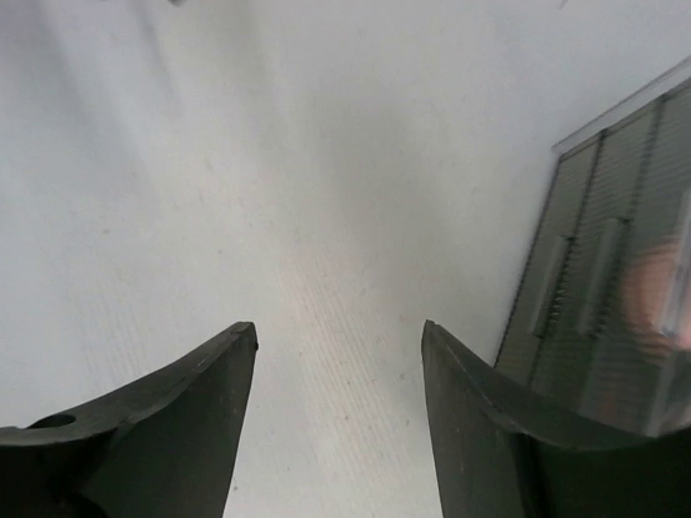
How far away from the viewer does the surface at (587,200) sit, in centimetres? Close to 32.7 cm.
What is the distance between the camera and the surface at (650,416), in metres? 0.198 m, roughly.
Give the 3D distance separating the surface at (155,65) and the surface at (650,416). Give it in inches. It comes to 14.6 in.
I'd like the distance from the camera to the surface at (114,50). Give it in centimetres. It's 35.7 cm away.
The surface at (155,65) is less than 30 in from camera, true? yep
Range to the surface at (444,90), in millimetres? The camera is 394 mm from the surface at (444,90).
